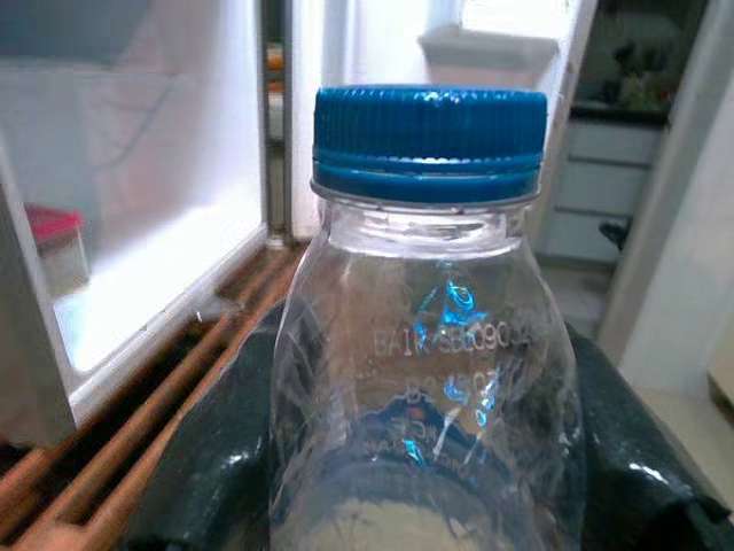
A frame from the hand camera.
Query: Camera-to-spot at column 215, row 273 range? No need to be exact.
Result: 51 centimeters
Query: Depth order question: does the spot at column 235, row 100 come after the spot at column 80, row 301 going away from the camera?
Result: yes
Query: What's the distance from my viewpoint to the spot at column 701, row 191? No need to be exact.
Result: 110 centimeters
